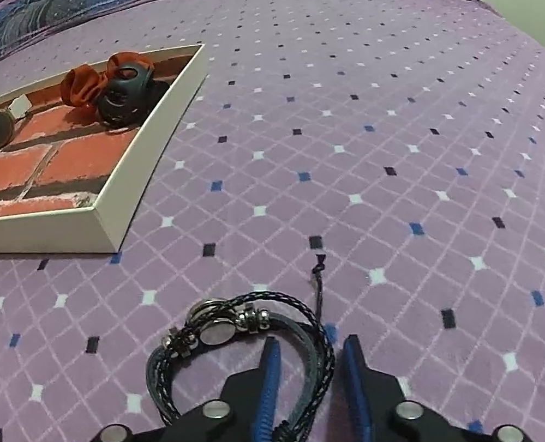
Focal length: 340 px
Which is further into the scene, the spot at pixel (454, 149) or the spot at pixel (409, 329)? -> The spot at pixel (454, 149).
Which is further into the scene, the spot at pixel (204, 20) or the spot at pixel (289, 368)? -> The spot at pixel (204, 20).
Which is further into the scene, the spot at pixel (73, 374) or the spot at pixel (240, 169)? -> The spot at pixel (240, 169).
